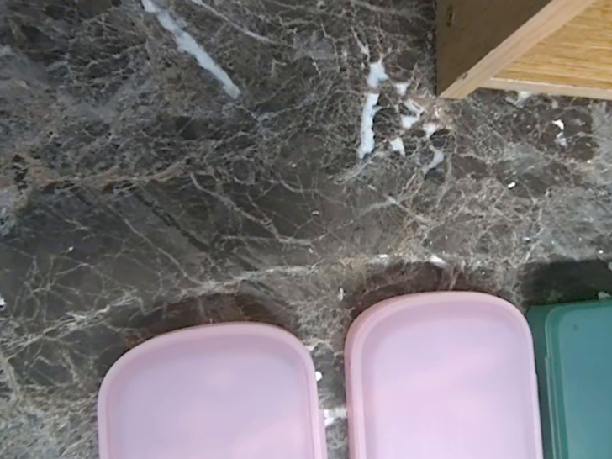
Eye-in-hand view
the spot at pixel (328,176) depth (inches)	9.1
the spot at pixel (218,440) camera range (inches)	7.9
estimated depth of the spot at pixel (516,414) (inches)	8.4
